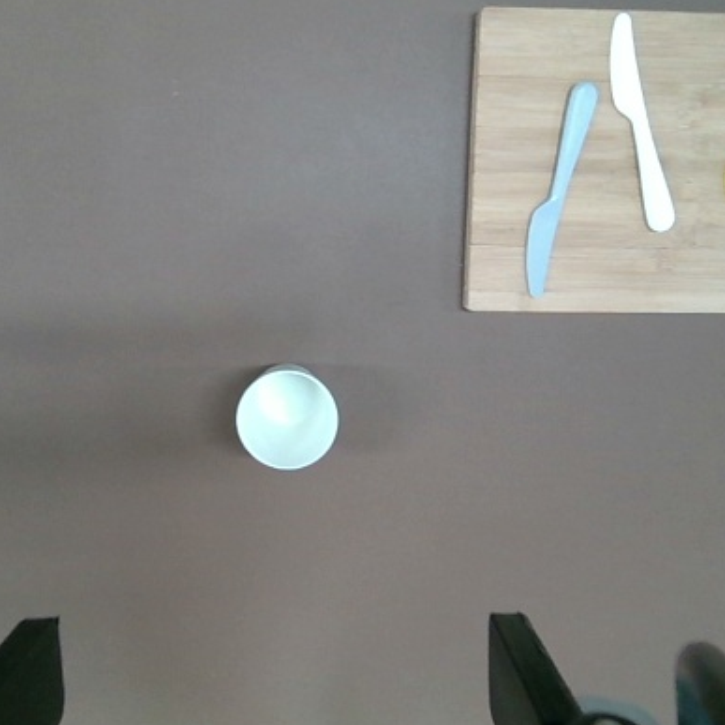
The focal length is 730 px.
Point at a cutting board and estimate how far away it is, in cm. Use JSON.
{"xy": [724, 261], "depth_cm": 61.5}
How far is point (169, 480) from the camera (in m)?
0.635
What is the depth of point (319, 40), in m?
0.573
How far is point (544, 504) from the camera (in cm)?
65.6
